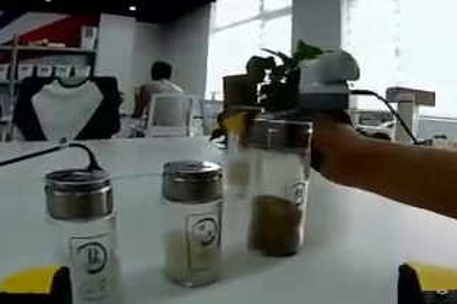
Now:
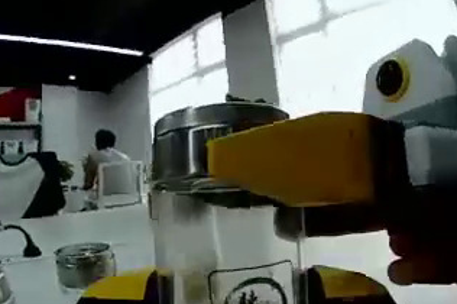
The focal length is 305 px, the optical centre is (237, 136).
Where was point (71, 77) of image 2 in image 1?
[131, 8]
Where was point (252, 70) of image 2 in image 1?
[318, 20]
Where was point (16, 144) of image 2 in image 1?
[68, 69]
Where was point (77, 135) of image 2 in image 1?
[132, 64]
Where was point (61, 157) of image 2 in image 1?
[119, 83]
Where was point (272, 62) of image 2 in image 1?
[339, 16]
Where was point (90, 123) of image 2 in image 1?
[147, 54]
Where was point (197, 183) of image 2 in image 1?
moved
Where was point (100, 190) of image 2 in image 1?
[149, 120]
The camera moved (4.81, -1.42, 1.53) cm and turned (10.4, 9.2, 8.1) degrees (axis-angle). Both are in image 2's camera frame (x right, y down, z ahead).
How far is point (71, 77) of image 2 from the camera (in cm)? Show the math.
In image 1: (131, 8)
Lens distortion: too large to triangulate
Estimated depth ~ 479.2 cm
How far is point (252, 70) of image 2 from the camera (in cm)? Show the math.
In image 1: (318, 20)
Lens distortion: too large to triangulate
Estimated depth ~ 300.1 cm
